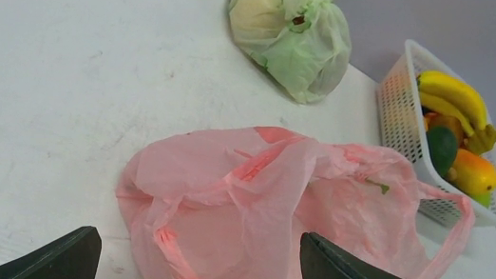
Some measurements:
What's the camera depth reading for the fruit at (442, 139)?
Approx. 58.0 centimeters.

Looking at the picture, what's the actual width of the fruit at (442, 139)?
Approx. 4.5 centimeters.

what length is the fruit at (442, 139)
Approx. 6.9 centimeters.

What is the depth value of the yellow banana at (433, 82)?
Approx. 65.9 centimeters.

